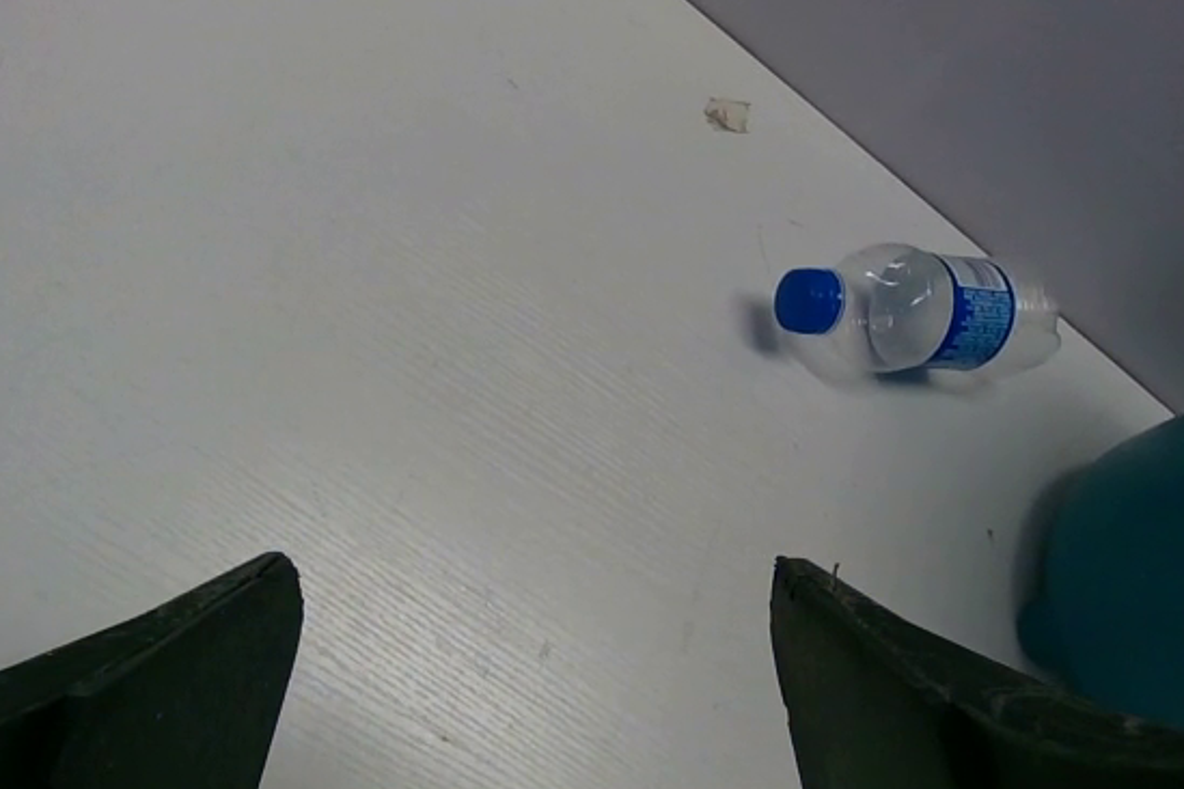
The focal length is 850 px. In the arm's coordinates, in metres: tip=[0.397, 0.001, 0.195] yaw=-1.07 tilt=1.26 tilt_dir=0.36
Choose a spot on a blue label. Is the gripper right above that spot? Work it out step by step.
Blue label: pixel (982, 311)
Going straight down, the gripper lands at: (345, 682)
Error right in the image ≈ 0.272 m
Error up in the image ≈ 0.180 m
Image right, in the arm's axes = (cos(yaw), sin(yaw)) = (cos(-1.07), sin(-1.07)) = (0.480, -0.877)
Image up, in the arm's axes = (-sin(yaw), cos(yaw)) = (0.877, 0.480)
Move = error right × image right + error up × image up = 0.272 × (0.480, -0.877) + 0.180 × (0.877, 0.480) = (0.288, -0.152) m
Target = tip + move = (0.397, 0.001) + (0.288, -0.152) = (0.685, -0.151) m
Length of the move = √(0.288² + (-0.152)²) = 0.326 m
Lined up (within 0.02 m)? 0.326 ≥ 0.02, so no
